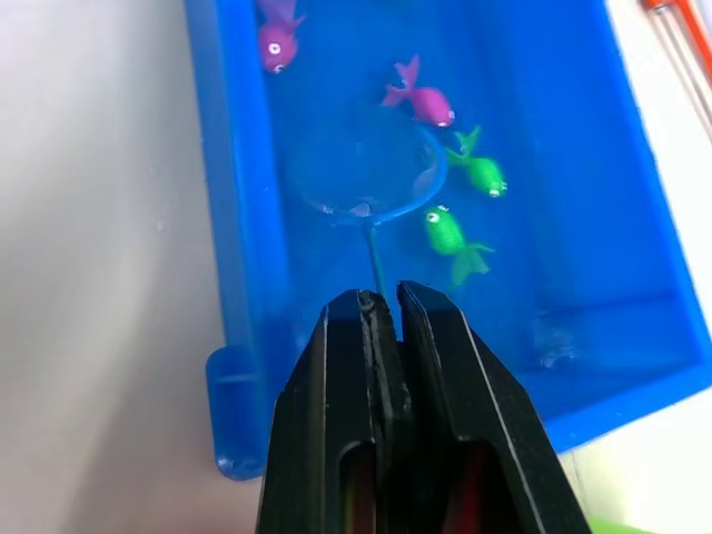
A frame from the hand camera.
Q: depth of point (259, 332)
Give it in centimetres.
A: roughly 9.8 centimetres
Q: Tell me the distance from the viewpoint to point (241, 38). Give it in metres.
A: roughly 0.117 metres
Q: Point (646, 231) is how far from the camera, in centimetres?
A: roughly 19.2 centimetres
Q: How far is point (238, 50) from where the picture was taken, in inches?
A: roughly 4.5 inches
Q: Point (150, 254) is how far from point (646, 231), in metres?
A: roughly 0.208 metres
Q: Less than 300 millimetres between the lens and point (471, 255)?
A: yes
